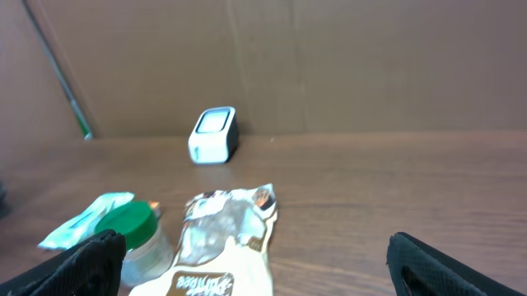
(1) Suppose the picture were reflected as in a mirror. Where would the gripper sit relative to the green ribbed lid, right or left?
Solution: left
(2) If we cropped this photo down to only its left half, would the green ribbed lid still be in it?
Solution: yes
